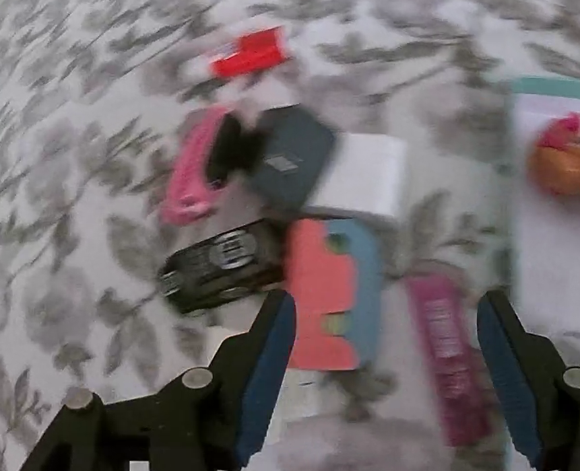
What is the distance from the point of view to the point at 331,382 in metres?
0.186

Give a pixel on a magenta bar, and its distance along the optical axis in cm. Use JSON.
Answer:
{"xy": [450, 365], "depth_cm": 16.5}

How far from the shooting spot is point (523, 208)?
0.182 metres

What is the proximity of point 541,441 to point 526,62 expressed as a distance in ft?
0.756

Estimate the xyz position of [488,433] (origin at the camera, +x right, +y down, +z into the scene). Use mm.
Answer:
(84, 94, 158)

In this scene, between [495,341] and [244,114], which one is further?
[244,114]

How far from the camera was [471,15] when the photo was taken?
230 mm

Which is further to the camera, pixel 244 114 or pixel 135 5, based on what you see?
pixel 135 5

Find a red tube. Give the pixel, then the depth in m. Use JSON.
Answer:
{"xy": [251, 55], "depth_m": 0.246}

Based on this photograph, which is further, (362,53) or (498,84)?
(362,53)

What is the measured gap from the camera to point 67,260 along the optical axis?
251 mm

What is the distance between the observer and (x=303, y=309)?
18.0cm

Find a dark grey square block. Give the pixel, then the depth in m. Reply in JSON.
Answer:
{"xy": [295, 159], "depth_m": 0.182}

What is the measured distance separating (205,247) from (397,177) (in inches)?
3.80

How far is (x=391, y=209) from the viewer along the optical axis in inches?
7.13

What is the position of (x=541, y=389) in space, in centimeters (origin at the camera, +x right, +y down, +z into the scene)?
(4.8, 3.2, 6.7)

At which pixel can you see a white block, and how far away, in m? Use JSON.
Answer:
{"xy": [369, 176], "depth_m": 0.186}

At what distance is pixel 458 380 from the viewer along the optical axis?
0.533ft

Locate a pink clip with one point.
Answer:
(194,169)

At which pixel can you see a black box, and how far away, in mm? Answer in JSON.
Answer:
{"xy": [224, 267], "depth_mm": 190}

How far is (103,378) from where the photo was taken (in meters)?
0.217

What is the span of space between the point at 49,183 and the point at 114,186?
73 mm

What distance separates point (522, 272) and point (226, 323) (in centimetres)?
14.9
